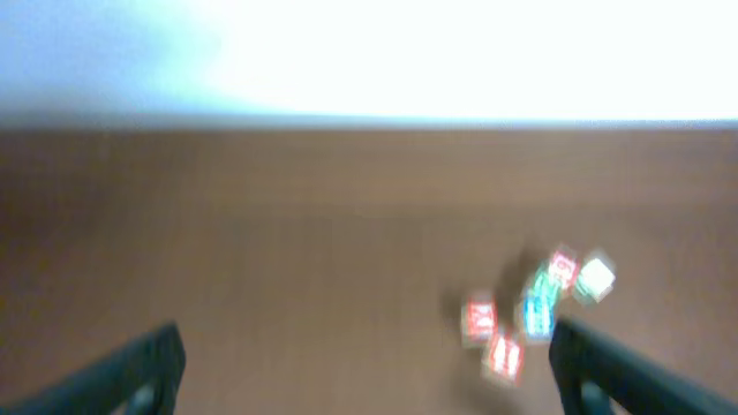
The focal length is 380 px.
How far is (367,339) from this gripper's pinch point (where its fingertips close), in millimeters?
342

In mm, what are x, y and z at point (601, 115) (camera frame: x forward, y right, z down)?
(590, 366, -147)

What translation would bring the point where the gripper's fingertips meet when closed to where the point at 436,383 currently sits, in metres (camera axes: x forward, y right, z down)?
(0.303, 0.071, 0.153)

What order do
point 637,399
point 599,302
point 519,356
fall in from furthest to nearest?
1. point 599,302
2. point 519,356
3. point 637,399

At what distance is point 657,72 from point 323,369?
58.8 centimetres

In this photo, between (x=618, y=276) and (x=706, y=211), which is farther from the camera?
(x=706, y=211)

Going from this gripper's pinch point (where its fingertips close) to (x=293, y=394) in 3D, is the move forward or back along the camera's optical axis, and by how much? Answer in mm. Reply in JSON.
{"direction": "forward", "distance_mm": 293}

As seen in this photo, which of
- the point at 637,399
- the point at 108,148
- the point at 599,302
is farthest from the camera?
the point at 108,148

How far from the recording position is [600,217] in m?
0.504

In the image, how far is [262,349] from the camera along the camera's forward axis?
409 millimetres

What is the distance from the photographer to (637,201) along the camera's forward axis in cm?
51.8

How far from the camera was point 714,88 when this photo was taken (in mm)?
544

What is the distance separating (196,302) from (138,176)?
208 millimetres

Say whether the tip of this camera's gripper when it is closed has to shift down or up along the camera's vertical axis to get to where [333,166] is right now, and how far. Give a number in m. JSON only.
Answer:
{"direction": "up", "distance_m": 0.093}

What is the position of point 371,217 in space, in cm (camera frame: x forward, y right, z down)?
(49.3, 0.2, 1.2)

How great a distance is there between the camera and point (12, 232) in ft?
1.528

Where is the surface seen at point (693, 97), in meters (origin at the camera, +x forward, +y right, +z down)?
(0.558, 0.486, -0.167)

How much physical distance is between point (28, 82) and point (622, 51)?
79.9cm

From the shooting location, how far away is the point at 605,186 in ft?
1.733

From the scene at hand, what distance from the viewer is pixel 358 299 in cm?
44.0

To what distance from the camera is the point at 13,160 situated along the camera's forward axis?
51.8cm

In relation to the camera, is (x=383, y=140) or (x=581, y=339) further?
(x=383, y=140)

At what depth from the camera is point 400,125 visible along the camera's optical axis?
570 millimetres

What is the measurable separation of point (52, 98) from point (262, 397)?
51.9 centimetres

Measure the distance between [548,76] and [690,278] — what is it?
12.48 inches

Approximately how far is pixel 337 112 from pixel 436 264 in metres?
0.276
